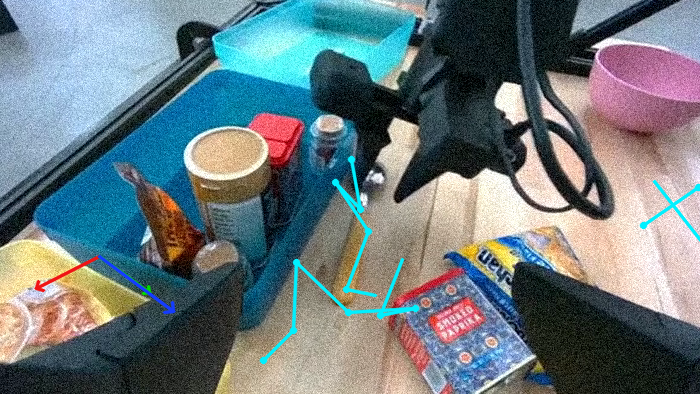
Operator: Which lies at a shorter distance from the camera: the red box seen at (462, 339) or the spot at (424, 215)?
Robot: The red box seen at (462, 339)
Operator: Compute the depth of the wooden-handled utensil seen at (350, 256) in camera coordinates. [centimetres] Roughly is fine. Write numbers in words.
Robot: Thirty-five centimetres
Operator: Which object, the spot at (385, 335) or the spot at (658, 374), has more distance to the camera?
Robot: The spot at (385, 335)
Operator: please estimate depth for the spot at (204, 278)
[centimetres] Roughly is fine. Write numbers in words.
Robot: Nine centimetres
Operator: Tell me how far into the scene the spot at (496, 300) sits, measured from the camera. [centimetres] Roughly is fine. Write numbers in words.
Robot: Thirty-one centimetres
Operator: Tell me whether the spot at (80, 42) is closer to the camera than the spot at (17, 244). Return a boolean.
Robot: False
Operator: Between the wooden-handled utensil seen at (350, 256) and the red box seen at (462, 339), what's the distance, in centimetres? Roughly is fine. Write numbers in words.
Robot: Twelve centimetres
